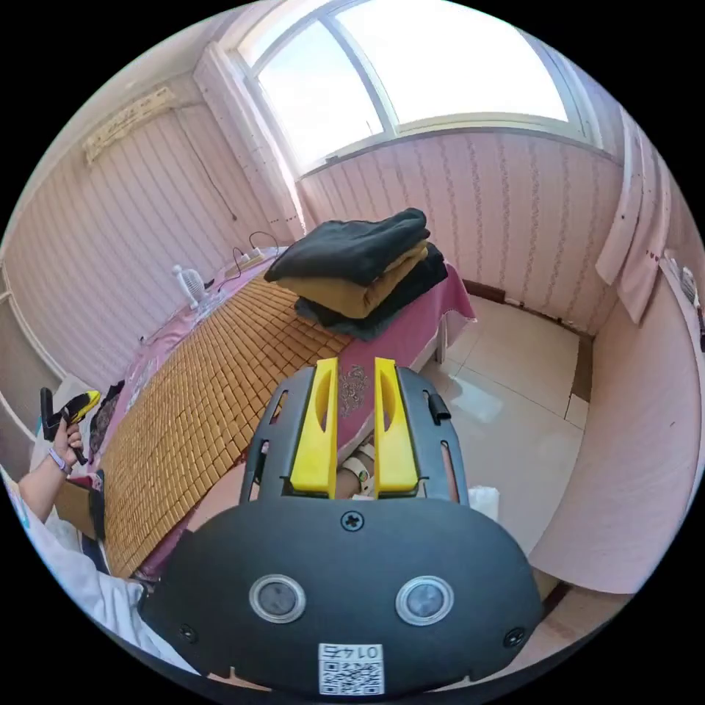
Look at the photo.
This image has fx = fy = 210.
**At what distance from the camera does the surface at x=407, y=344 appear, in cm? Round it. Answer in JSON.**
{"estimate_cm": 45}

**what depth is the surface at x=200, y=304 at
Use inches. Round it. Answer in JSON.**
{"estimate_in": 40}

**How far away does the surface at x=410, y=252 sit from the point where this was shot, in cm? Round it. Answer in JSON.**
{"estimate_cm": 29}

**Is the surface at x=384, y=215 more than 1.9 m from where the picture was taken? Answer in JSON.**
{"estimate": false}

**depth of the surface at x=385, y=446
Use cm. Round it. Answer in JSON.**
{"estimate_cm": 7}

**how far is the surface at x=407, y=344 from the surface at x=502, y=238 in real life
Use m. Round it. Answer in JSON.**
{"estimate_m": 0.78}

